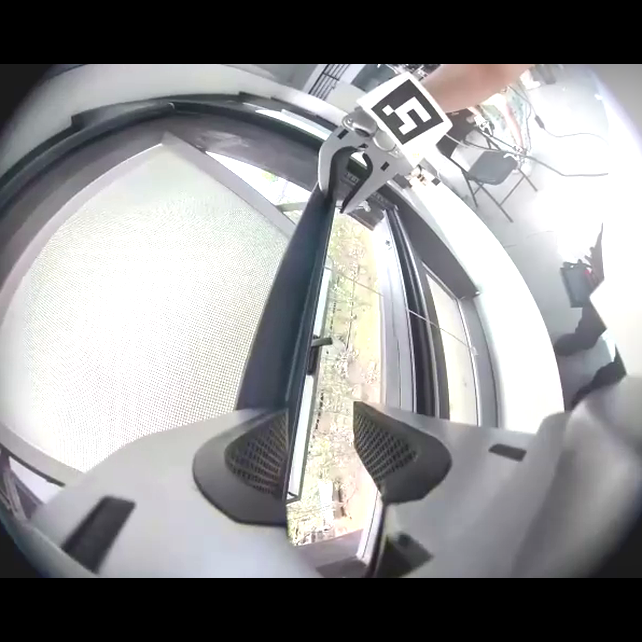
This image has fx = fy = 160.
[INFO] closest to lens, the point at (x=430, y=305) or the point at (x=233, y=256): the point at (x=430, y=305)
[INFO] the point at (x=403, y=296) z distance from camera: 10.6 inches
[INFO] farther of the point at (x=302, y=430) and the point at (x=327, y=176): the point at (x=302, y=430)
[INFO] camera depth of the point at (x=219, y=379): 11.5 inches
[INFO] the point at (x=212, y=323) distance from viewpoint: 12.2 inches
